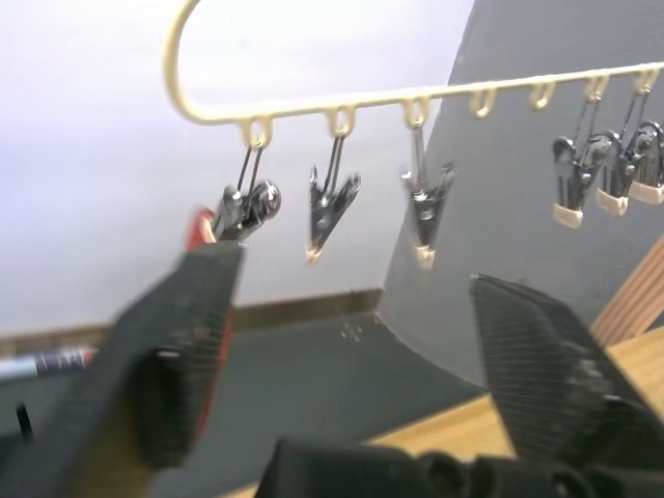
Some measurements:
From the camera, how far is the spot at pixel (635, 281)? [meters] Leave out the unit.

0.581

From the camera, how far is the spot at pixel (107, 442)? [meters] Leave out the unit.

0.066

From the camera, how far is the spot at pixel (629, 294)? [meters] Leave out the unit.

0.583

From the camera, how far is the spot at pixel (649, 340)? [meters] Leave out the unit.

0.453

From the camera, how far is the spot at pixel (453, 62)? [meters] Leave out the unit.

0.904

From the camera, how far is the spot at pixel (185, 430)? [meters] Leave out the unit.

0.078

